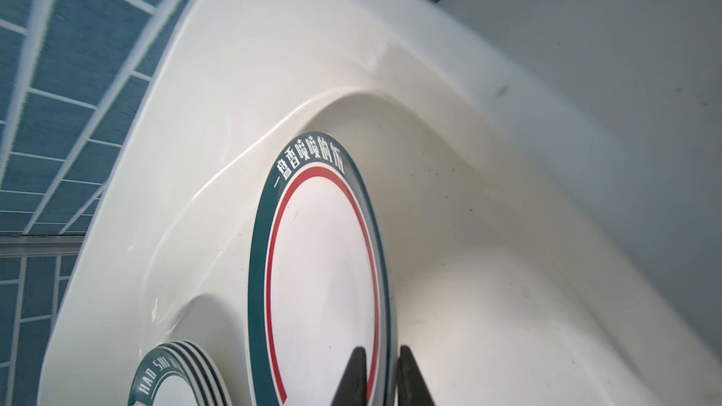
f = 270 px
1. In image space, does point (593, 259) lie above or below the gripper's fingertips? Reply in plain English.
In the image, point (593, 259) is above the gripper's fingertips.
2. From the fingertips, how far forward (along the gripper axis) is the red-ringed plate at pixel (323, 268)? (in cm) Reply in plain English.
The red-ringed plate at pixel (323, 268) lies ahead of the gripper tips, along the gripper axis, by 6.7 cm.
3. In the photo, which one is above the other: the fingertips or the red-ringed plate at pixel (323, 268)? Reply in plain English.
In the photo, the red-ringed plate at pixel (323, 268) is above the fingertips.
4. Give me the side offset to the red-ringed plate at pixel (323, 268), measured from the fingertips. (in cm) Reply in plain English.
To be in line with the red-ringed plate at pixel (323, 268), the fingertips should slide 3.0 cm to the left.
